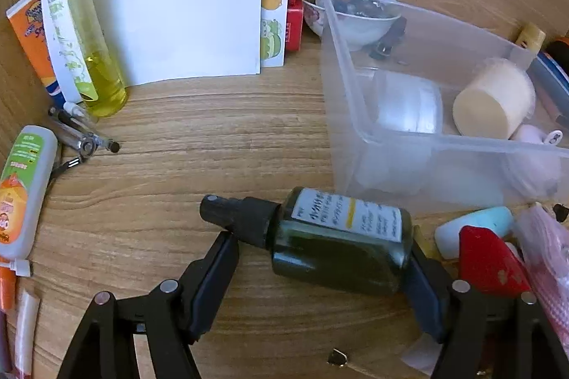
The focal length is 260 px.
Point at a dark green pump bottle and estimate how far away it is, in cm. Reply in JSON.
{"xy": [339, 242], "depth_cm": 9.1}
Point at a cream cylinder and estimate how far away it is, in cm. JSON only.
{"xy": [498, 98], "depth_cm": 14.3}
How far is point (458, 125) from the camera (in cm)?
18.7
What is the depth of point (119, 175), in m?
0.13
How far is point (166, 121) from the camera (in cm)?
16.5
